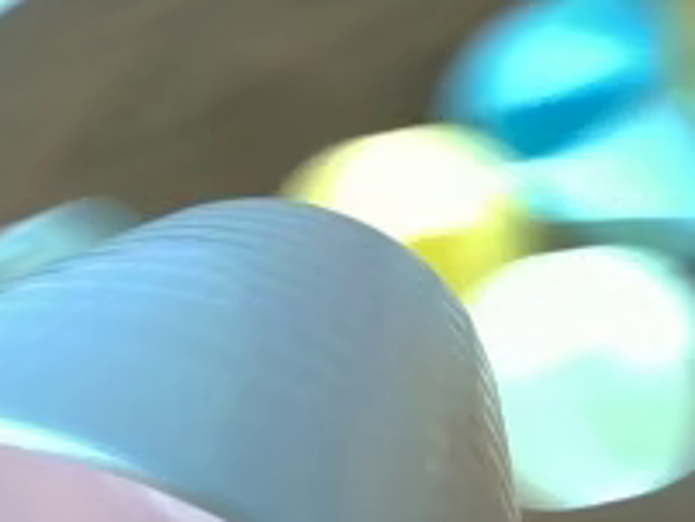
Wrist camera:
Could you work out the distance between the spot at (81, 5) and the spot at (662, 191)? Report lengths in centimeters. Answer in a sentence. The direct distance between the spot at (81, 5) and the spot at (662, 191) works out to 35.0 cm.
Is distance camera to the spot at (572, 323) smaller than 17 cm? no
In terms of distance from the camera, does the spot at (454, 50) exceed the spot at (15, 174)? no
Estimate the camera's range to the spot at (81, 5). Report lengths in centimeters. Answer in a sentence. The camera is separated from the spot at (81, 5) by 59.0 cm.
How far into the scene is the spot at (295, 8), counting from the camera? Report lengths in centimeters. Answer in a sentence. Judging by eye, the spot at (295, 8) is 52.4 cm from the camera.
